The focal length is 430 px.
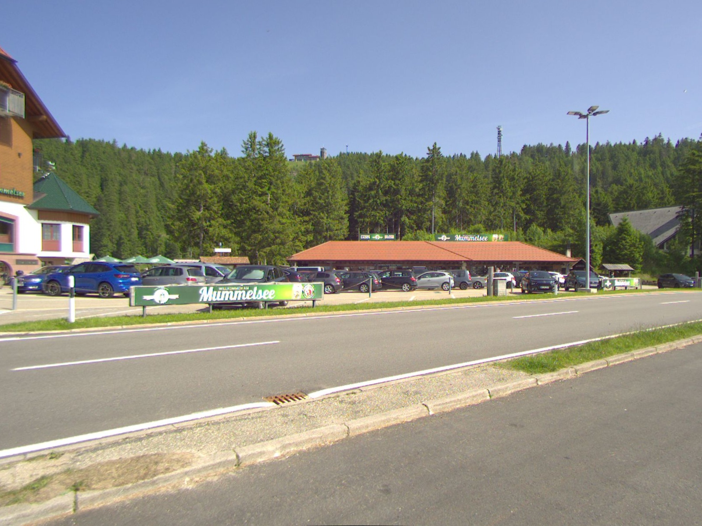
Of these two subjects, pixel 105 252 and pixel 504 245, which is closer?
pixel 105 252

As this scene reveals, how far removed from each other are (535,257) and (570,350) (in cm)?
5828

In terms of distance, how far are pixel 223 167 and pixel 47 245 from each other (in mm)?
33359

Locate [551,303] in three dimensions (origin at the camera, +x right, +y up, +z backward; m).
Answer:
(7.83, -1.53, -16.64)

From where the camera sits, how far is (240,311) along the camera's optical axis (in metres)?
12.3

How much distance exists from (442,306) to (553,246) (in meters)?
62.1

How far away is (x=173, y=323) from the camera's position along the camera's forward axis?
10.6m

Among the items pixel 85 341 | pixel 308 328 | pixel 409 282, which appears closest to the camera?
pixel 85 341

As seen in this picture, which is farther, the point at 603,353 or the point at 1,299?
the point at 1,299

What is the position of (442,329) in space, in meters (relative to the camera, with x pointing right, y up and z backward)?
(2.06, -1.45, -9.70)

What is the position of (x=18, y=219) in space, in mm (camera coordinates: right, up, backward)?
(-25259, 3144, -33454)

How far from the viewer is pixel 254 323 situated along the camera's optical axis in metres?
10.6

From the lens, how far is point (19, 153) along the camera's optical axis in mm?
33403

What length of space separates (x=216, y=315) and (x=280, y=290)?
2703 mm

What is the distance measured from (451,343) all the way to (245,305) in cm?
762

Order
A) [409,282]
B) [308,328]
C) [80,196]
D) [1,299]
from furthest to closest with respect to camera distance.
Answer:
[80,196] → [409,282] → [1,299] → [308,328]

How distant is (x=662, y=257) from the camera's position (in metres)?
66.7

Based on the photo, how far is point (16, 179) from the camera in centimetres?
3311

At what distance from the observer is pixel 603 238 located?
2745 inches

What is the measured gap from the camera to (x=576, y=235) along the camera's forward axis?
227 feet

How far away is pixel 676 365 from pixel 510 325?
4217 millimetres

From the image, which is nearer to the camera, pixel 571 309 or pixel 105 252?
pixel 571 309

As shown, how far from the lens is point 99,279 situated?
2030 cm
